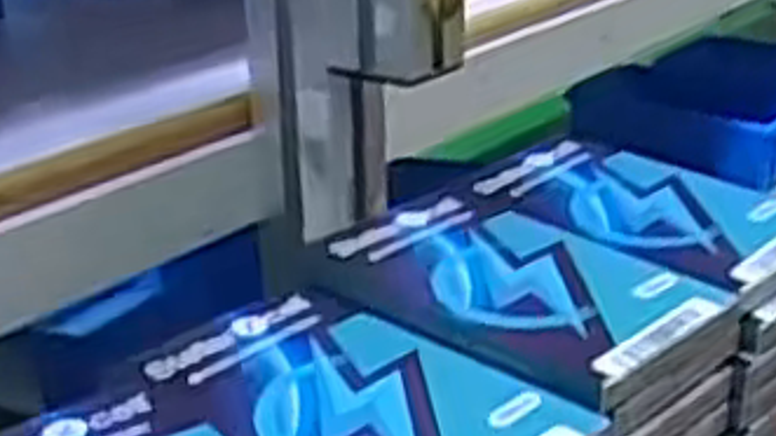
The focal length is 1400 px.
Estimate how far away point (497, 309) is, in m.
0.462
